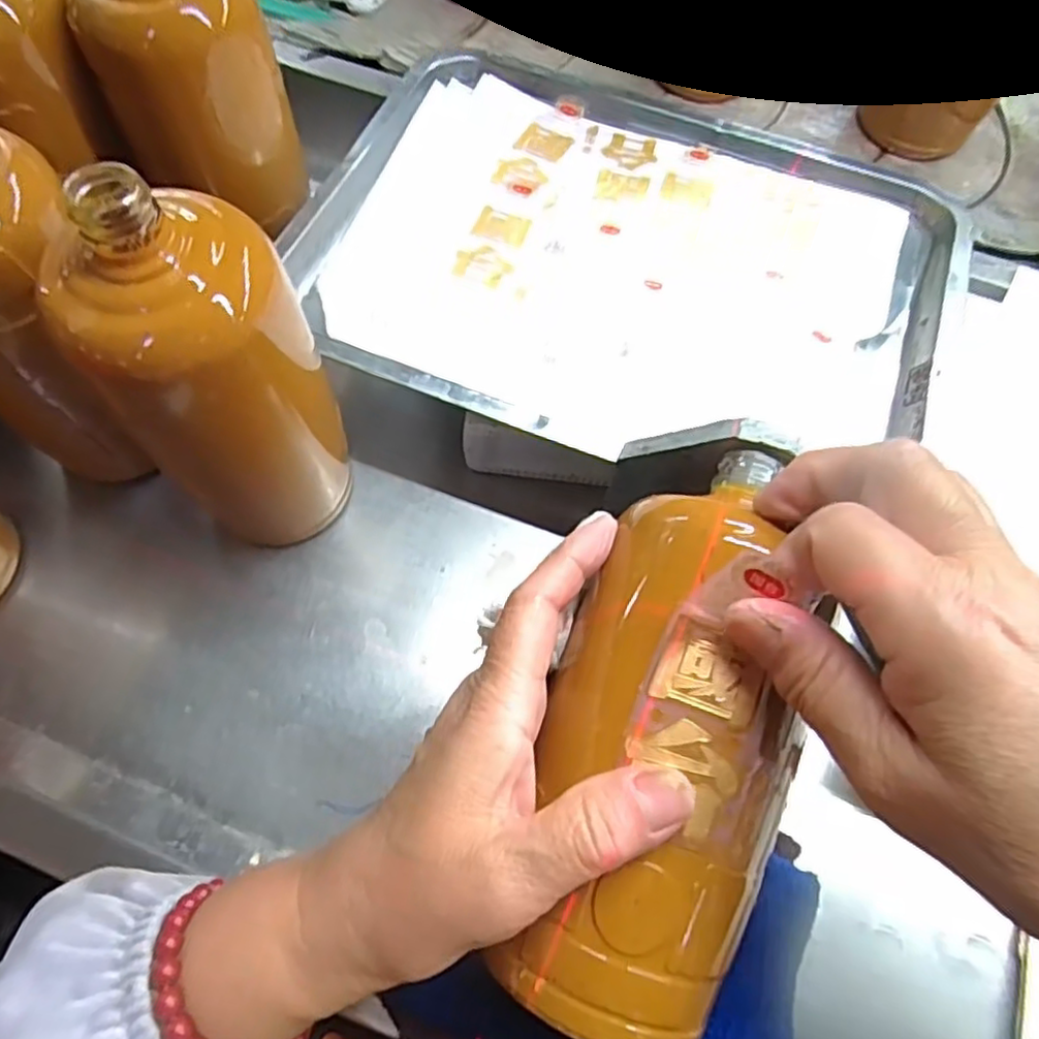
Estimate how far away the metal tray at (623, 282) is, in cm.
38.6
